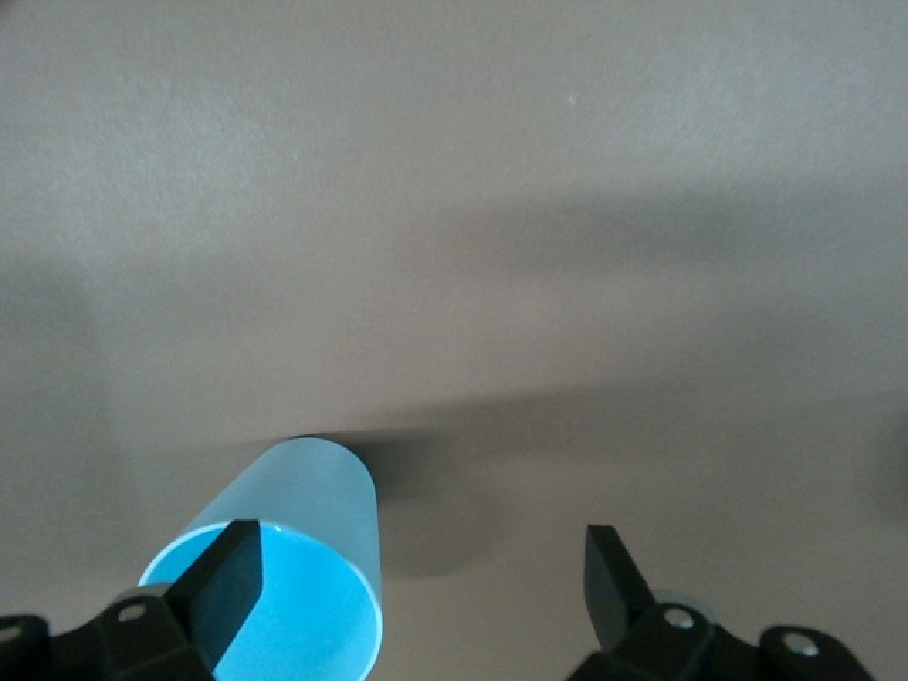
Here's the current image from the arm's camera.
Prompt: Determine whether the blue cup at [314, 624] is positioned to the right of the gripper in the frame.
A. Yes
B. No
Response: B. No

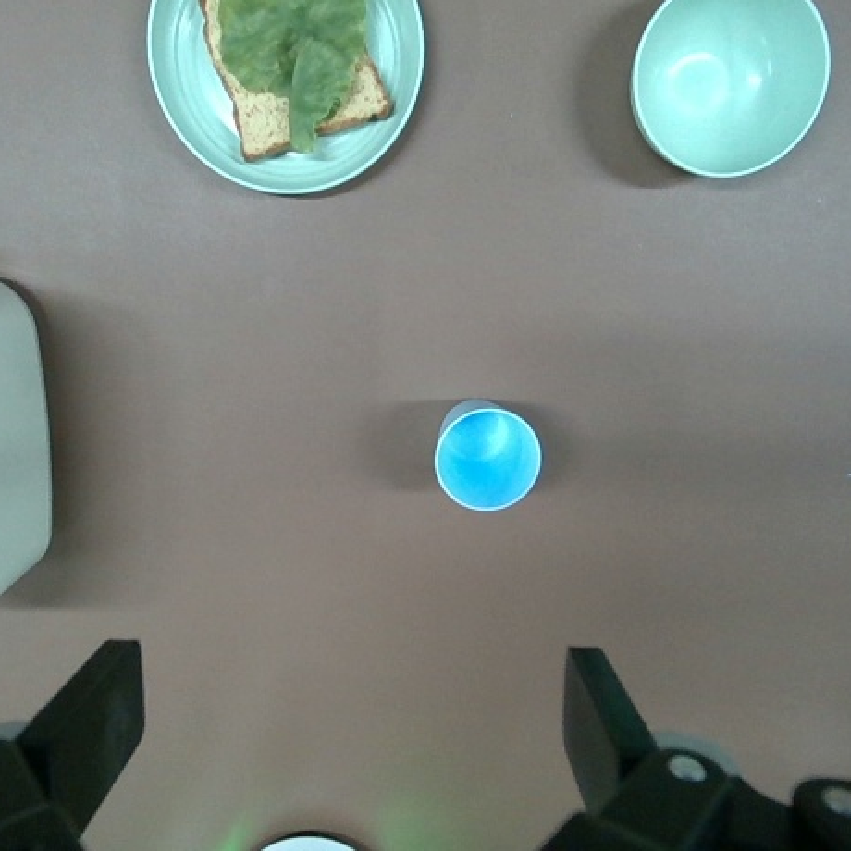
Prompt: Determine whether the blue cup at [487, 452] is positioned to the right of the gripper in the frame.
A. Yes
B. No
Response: A. Yes

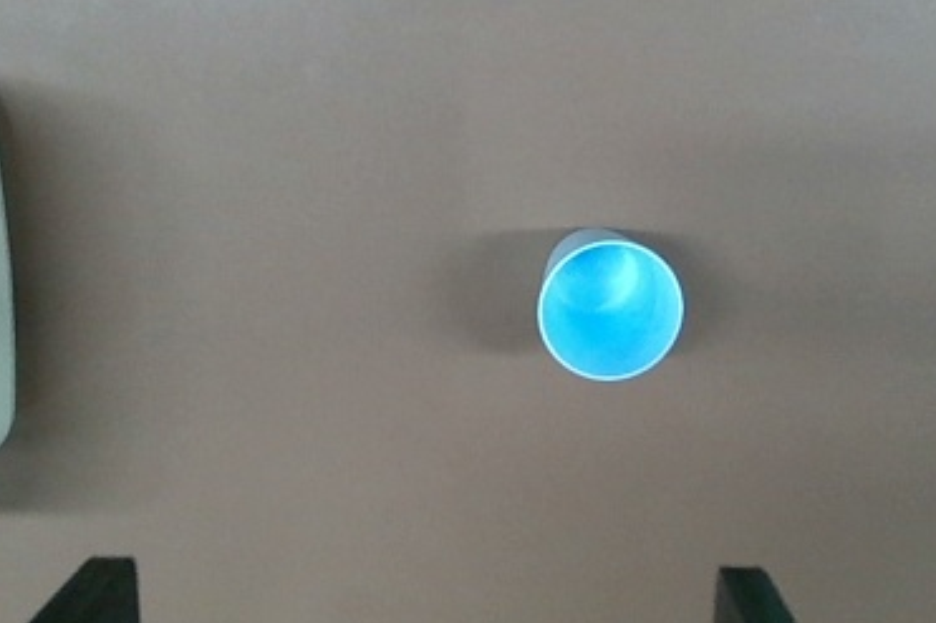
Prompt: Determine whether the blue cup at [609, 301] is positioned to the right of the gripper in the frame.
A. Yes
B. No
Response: A. Yes

